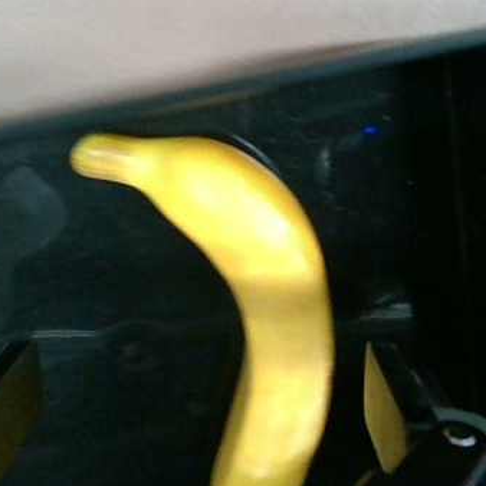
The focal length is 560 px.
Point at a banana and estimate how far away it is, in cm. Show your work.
Location: (271, 314)
Opposite edges: (167, 136), (306, 471)
Apparent size = √((306 − 167)² + (471 − 136)²) = 363 px
Actual size ≈ 12.3 cm
Distance = focal length × actual size / apparent size = 560 × 12.3 / 363 = 19.0 cm
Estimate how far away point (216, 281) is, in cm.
23.1
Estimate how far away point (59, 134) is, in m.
0.213
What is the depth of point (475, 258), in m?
0.228
